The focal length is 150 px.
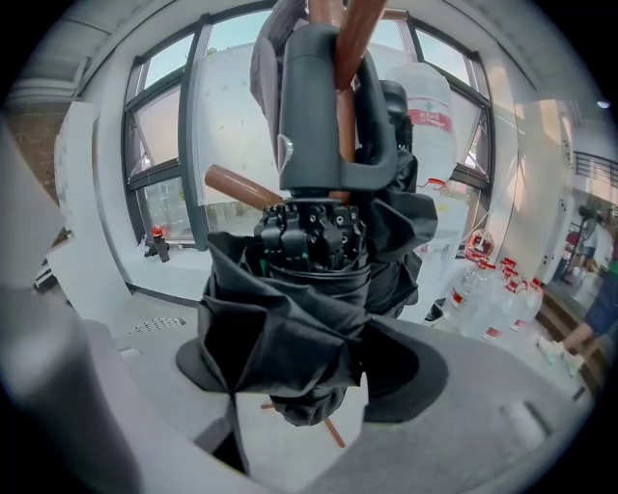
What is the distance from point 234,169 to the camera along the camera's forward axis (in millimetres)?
904

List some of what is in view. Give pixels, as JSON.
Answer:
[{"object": "folded black umbrella", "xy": [290, 317]}]

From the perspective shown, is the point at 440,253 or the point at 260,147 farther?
the point at 260,147

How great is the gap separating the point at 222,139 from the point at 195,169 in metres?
0.306

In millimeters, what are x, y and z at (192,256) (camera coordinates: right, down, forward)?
(-890, 89, 973)

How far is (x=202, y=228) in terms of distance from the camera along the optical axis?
102.9cm

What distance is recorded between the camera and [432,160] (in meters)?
0.350

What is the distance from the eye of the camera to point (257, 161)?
0.880m

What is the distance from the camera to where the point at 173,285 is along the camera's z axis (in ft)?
2.813

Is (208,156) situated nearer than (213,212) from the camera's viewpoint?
Yes

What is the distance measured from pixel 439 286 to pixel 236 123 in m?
1.488

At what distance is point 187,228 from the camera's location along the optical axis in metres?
1.145

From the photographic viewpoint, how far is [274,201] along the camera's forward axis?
113mm

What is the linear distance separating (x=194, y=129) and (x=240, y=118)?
389 millimetres

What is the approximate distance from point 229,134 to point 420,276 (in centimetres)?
136.6

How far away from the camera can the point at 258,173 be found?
913mm

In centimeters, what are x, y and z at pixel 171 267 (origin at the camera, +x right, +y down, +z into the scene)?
(-98.8, 16.8, 83.6)
